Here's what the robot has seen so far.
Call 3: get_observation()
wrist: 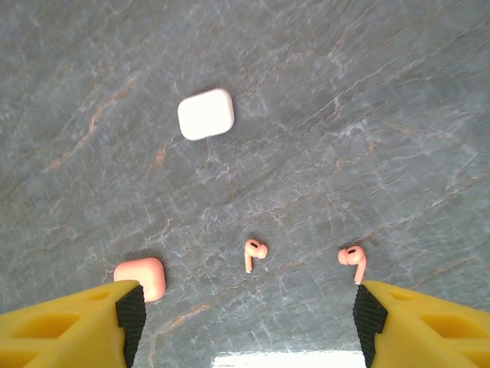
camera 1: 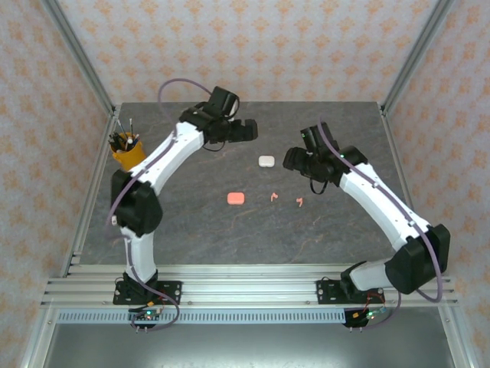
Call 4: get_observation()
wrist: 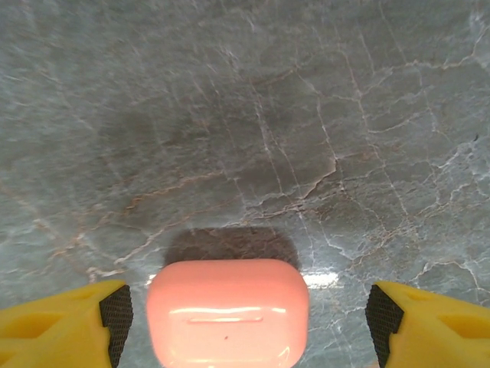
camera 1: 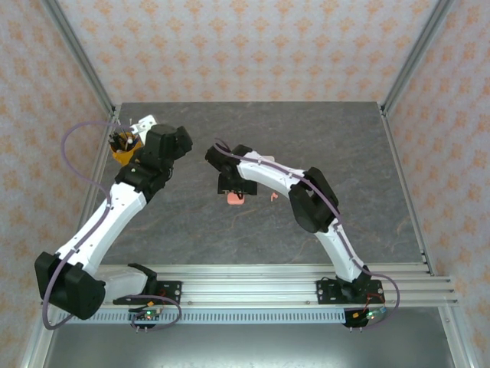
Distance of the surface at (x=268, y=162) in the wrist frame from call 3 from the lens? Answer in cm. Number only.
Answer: 29.4
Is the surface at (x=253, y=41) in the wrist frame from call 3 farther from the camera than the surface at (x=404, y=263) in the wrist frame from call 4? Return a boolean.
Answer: True
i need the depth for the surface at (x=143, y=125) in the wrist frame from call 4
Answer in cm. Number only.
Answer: 10.8
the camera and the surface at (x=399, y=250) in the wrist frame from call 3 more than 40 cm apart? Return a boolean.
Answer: False
